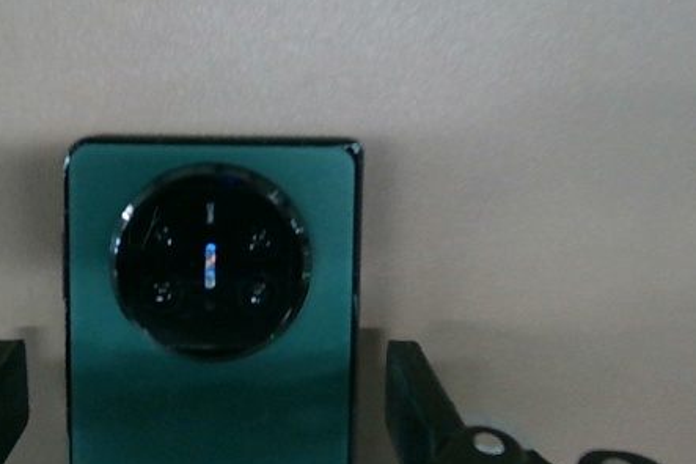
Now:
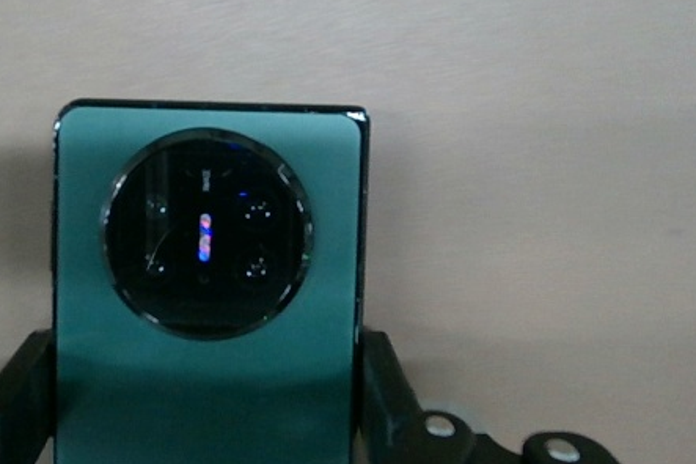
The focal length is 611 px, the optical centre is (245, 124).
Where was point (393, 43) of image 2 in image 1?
[425, 40]
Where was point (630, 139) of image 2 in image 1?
[667, 127]
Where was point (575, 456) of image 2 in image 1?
on the gripper
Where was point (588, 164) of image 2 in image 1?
[624, 153]
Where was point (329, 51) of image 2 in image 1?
[361, 50]
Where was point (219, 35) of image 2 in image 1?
[253, 39]
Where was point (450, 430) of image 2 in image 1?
on the gripper
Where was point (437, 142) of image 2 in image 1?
[471, 136]
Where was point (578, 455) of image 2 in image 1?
on the gripper
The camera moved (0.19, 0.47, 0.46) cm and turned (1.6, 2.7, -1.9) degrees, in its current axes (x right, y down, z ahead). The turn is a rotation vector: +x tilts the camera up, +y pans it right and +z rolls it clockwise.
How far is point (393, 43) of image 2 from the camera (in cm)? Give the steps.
Match in image 1: (425, 40)
Lens distortion: small
With the camera's turn undone = (425, 40) rotated by (-1.6, -2.7, 1.9) degrees = (396, 64)
Parallax in y = 64 - 43 = 21 px
Pixels from centre = 64 - 124 = -60 px
Depth = (focal length · move down - pixels from centre · move ahead) / parallax = (611 · 0.47 - (-60) · 0.46) / 21 = (287.17 - (-27.6)) / 21 = 314.77 / 21 = 15.0 cm
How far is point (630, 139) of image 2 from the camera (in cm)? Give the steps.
Match in image 1: (667, 127)
Lens distortion: small
With the camera's turn undone = (667, 127) rotated by (-1.6, -2.7, 1.9) degrees = (626, 157)
Parallax in y = 157 - 139 = 18 px
Pixels from centre = 157 - 124 = 33 px
Depth = (focal length · move down - pixels from centre · move ahead) / parallax = (611 · 0.47 - 33 · 0.46) / 18 = (287.17 - 15.18) / 18 = 271.99 / 18 = 15.1 cm
